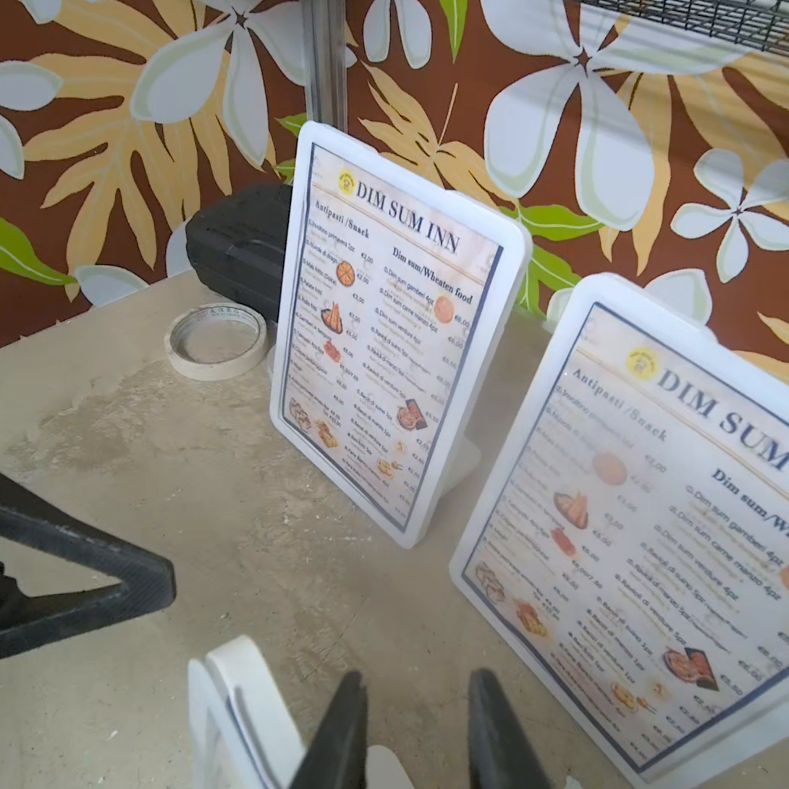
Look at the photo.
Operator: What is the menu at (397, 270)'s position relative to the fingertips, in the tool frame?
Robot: The fingertips need to go 1.3 cm to the left, 3.5 cm up and 22.6 cm forward.
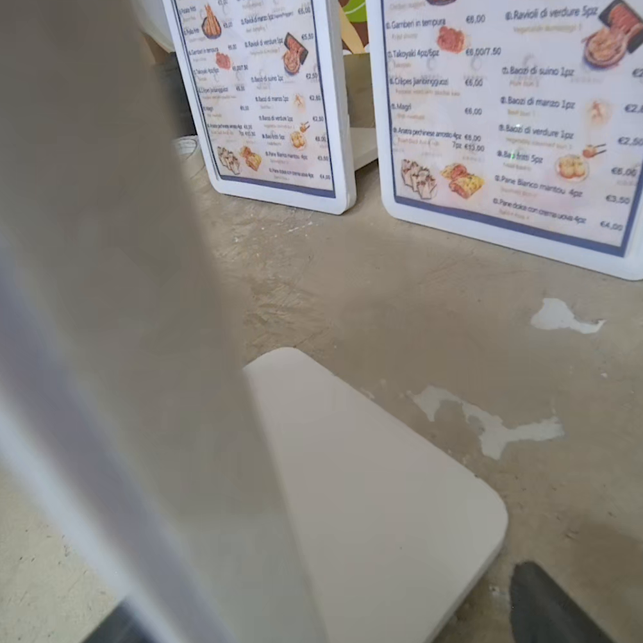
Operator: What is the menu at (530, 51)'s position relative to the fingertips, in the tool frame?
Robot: The fingertips need to go 8.2 cm to the right, 11.1 cm up and 16.4 cm forward.
